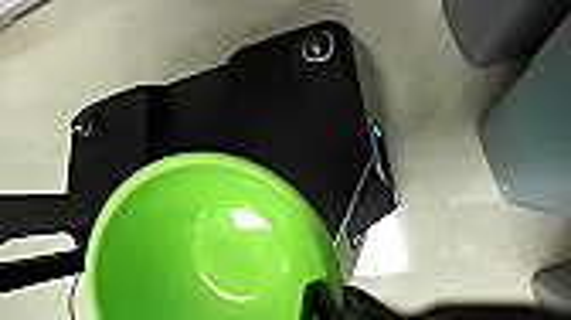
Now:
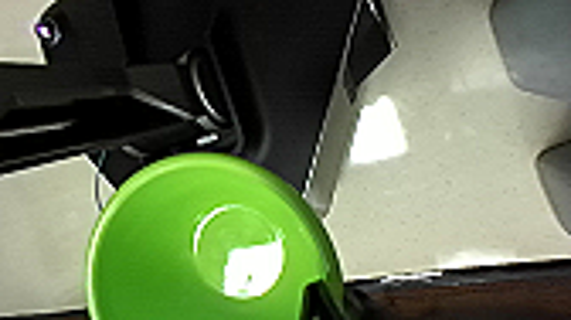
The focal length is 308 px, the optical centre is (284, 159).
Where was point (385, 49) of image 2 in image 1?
[389, 206]
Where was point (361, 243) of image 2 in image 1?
out of view
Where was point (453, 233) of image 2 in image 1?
out of view
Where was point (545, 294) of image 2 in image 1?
out of view
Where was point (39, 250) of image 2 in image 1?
out of view
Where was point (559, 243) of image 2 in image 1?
out of view
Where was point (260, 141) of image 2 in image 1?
hidden
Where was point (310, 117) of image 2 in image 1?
hidden
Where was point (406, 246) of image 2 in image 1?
out of view
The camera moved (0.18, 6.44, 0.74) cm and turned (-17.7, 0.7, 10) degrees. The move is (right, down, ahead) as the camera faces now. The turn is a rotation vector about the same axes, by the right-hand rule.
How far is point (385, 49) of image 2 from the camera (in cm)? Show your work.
In image 1: (389, 206)
Lens distortion: small
With the camera's turn undone = (389, 206) rotated by (17.7, -0.7, -10) degrees = (384, 92)
Shift in y = 92 - 49 = 43 px
Pixels from centre = 92 - 159 = -67 px
Depth = (focal length * move down - pixels from centre * move ahead) / shift = (308 * 6.44 - (-67) * 0.74) / 43 = (1983.52 - (-49.58)) / 43 = 2033.1 / 43 = 47.3 cm
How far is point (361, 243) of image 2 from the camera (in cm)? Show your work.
In image 1: out of view, so can't triangulate
Depth by eye ≈ 81.6 cm
